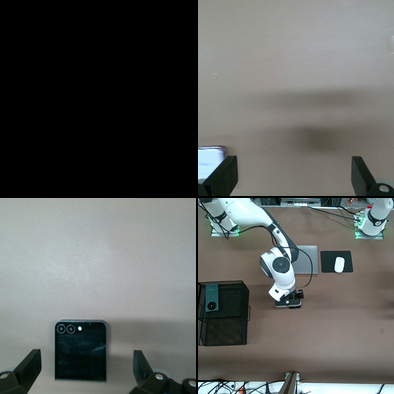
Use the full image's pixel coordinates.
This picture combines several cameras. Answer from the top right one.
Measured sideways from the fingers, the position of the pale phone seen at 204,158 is 7.1 inches left.
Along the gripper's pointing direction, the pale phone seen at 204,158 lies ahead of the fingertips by 7.4 inches.
